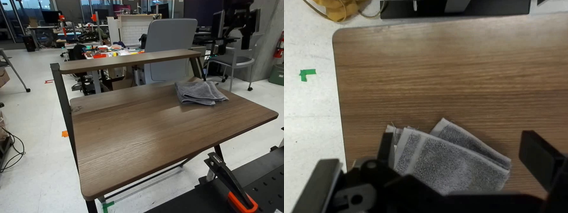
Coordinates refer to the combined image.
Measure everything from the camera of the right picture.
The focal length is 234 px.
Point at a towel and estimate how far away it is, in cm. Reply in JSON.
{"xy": [450, 159], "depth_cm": 36.8}
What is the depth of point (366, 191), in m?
0.11
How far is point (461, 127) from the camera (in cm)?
36.7
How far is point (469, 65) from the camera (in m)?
0.35
